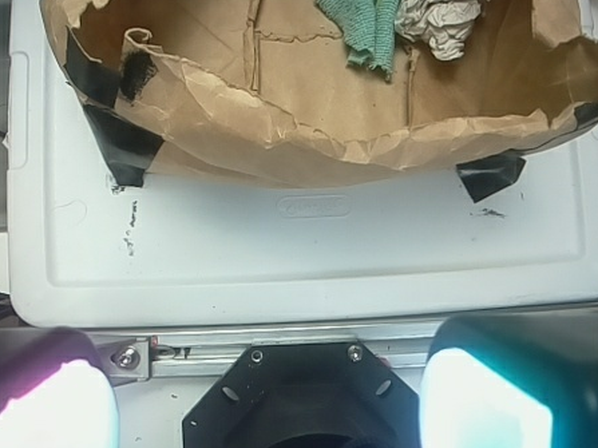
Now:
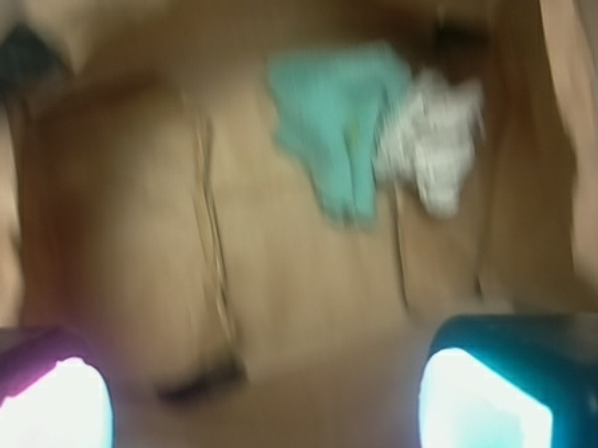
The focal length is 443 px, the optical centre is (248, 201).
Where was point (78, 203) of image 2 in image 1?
[154, 27]
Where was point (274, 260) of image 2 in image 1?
[302, 92]
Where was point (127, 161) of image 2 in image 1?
[197, 0]
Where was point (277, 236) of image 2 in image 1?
[307, 73]
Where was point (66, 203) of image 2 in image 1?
[145, 26]
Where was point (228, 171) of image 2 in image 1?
[275, 18]
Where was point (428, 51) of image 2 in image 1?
out of view
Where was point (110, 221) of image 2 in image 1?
[177, 43]
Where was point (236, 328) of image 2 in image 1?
hidden
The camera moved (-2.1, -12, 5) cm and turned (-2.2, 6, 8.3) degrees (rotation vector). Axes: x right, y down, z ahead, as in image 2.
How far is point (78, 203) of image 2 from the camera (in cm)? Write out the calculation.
Same point in image 1: (154, 27)
Lens distortion: small
With the camera's turn undone = (154, 27) rotated by (2.2, -6, -8.3) degrees = (76, 21)
Parallax in y = 21 − 203 = -182 px
Pixels from centre = 21 − 201 = -180 px
Depth = (focal length × move down − pixels from centre × move ahead) ÷ parallax = (443 × (-12) − (-180) × 5) ÷ (-182) = (-5316 − (-900)) ÷ (-182) = -4416 ÷ (-182) = 24.3 cm
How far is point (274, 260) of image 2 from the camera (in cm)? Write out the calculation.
Same point in image 1: (302, 92)
Lens distortion: small
With the camera's turn undone = (302, 92) rotated by (2.2, -6, -8.3) degrees = (238, 71)
Parallax in y = 71 − 260 = -189 px
Pixels from centre = 71 − 201 = -130 px
Depth = (focal length × move down − pixels from centre × move ahead) ÷ parallax = (443 × (-12) − (-130) × 5) ÷ (-189) = (-5316 − (-650)) ÷ (-189) = -4666 ÷ (-189) = 24.7 cm
